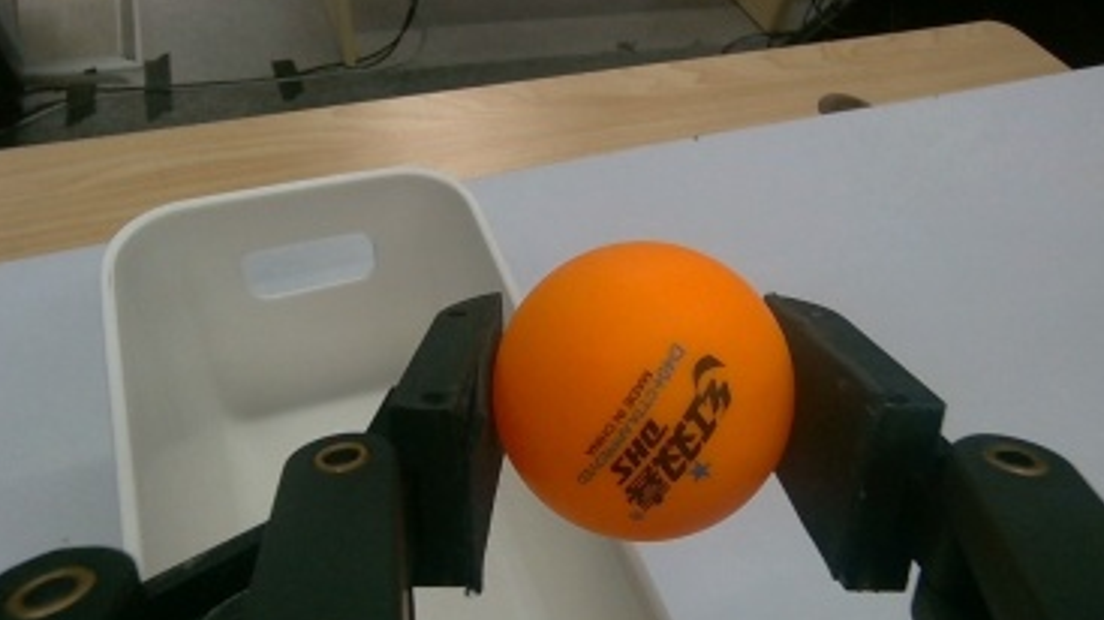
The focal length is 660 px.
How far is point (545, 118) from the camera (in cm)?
41.6
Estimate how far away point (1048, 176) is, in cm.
41.6
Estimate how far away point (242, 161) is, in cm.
36.1
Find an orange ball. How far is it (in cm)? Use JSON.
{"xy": [642, 362], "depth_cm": 8.1}
